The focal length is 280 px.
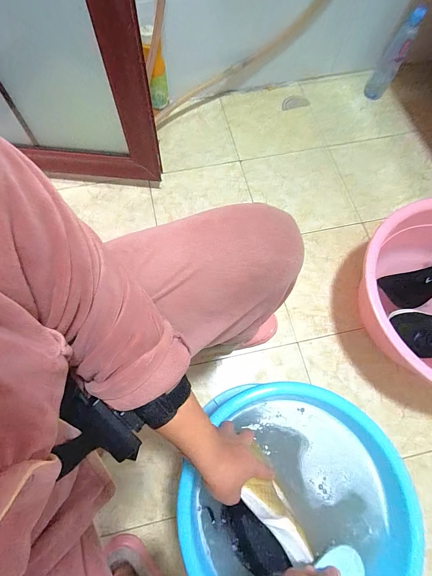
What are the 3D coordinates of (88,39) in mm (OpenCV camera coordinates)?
(-252, -489, 547)

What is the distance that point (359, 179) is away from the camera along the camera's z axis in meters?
0.937

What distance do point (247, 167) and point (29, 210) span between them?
34.57 inches

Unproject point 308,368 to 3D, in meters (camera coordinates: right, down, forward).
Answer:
(0.236, 0.208, 0.731)

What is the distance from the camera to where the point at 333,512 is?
447 millimetres

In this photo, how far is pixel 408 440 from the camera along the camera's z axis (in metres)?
0.688

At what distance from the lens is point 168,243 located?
0.964ft

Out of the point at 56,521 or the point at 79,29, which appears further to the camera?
the point at 79,29

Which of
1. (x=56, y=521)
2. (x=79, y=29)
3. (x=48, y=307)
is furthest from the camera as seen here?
(x=79, y=29)

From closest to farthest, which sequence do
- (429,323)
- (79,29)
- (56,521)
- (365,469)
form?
(56,521) → (365,469) → (79,29) → (429,323)

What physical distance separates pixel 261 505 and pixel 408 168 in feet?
3.457

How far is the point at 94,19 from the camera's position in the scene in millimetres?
507

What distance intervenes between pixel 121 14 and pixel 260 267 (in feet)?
1.798

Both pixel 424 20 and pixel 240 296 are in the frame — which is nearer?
pixel 240 296

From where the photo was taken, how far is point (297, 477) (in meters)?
0.460

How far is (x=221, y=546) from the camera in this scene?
416 millimetres

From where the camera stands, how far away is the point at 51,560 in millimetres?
262

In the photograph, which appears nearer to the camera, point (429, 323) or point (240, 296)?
point (240, 296)

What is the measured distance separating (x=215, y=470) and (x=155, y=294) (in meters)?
0.210

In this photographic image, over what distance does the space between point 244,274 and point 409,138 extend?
3.669 feet

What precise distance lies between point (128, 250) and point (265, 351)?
0.527 m

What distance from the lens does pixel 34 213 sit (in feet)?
0.536

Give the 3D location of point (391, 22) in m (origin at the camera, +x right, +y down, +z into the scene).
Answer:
(0.551, -0.838, 0.933)
